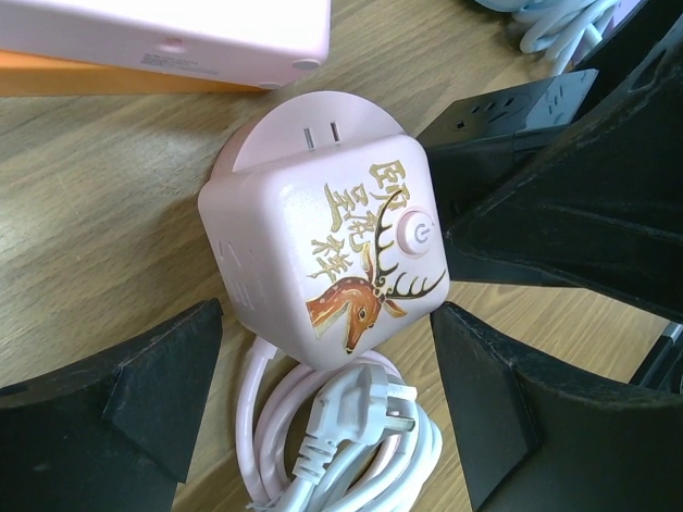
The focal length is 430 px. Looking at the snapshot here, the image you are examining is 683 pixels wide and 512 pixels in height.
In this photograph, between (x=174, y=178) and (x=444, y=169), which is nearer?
(x=444, y=169)

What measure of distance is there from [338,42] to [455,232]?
0.390 feet

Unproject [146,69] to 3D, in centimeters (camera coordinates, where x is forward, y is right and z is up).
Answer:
(12.9, -5.9, 5.7)

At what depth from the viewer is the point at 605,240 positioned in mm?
116

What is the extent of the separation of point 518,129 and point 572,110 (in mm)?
17

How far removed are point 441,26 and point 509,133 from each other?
5.57 inches

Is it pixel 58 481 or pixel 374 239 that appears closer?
pixel 58 481

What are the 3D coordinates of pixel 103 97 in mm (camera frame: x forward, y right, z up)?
(156, -87, 58)

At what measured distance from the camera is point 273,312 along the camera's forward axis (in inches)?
4.62

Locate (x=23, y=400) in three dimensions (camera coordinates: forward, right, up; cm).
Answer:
(6.4, -4.9, -2.2)

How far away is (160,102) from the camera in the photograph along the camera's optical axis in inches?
6.52

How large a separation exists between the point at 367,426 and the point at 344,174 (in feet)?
0.302

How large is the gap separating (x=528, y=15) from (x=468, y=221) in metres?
0.182

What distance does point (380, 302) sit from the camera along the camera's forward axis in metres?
0.118

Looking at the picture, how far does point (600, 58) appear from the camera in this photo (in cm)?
15.0

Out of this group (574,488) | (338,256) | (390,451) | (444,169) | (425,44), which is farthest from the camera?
(425,44)

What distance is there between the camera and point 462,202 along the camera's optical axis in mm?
148

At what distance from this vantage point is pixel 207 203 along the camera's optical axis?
129 millimetres

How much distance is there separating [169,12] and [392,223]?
74 mm

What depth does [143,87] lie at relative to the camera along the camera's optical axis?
15.4 cm

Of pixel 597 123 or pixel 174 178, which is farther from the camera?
pixel 174 178

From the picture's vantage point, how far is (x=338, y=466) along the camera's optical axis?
0.164m

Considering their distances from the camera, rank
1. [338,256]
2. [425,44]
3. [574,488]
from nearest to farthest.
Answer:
[574,488] < [338,256] < [425,44]
